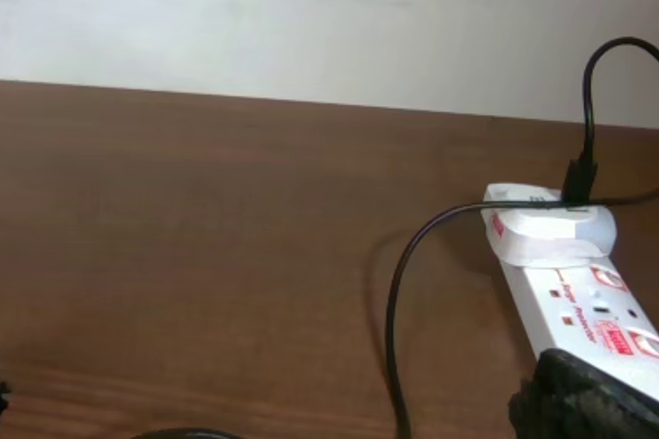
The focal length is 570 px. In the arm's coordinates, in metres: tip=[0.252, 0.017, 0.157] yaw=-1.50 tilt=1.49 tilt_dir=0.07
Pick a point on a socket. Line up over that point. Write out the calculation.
Socket: pixel (591, 315)
Where the gripper would land: below the image
Gap right in the image ≈ 0.185 m
Gap up in the image ≈ 0.166 m
Image right, in the arm's axes = (cos(yaw), sin(yaw)) = (cos(-1.50), sin(-1.50)) = (0.071, -0.997)
Image up, in the arm's axes = (-sin(yaw), cos(yaw)) = (0.997, 0.071)
Move = gap right × image right + gap up × image up = 0.185 × (0.071, -0.997) + 0.166 × (0.997, 0.071) = (0.179, -0.173) m
New position = tip + move = (0.252, 0.017) + (0.179, -0.173) = (0.431, -0.156) m
Length of the move = √(0.179² + (-0.173)²) = 0.249 m
Lined up before the move (within 0.02 m)? 0.249 ≥ 0.02, so no
